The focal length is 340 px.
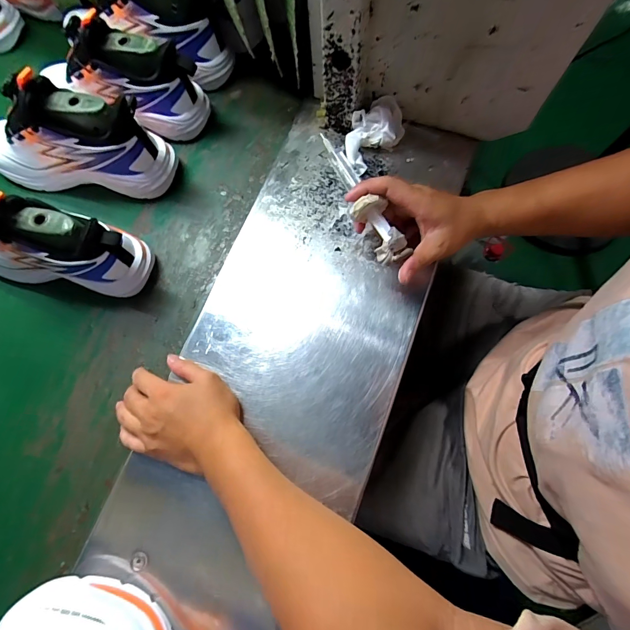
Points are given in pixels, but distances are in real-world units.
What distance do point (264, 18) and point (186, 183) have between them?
0.216 metres

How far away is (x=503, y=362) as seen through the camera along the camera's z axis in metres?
0.447

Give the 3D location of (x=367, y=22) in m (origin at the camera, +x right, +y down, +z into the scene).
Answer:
(0.051, -0.285, 0.332)

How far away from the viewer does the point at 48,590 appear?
29.4cm

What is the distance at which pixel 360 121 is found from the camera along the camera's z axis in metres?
0.419

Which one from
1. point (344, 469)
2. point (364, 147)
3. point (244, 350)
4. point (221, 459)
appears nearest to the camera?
point (221, 459)

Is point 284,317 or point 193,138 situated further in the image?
point 193,138

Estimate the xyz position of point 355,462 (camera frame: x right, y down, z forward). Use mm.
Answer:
(41, 148, 342)

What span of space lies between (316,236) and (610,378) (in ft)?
0.986

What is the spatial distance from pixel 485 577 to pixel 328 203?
0.533 metres

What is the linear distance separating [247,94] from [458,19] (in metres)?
0.298

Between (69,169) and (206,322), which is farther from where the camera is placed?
(69,169)

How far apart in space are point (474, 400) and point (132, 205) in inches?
21.07

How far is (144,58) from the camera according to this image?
0.401 m

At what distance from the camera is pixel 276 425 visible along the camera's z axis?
35.5cm

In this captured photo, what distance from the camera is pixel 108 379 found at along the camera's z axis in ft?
1.343

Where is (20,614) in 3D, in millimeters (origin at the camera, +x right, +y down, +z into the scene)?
(-243, 247, 281)

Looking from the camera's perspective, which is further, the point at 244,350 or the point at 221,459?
the point at 244,350

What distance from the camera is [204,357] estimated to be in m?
0.380

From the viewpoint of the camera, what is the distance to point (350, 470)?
1.118 ft

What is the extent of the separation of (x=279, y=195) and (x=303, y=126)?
0.105m

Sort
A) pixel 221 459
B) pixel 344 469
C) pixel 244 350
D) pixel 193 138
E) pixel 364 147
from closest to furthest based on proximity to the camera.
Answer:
pixel 221 459, pixel 344 469, pixel 244 350, pixel 364 147, pixel 193 138

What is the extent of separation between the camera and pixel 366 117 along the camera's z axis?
415mm
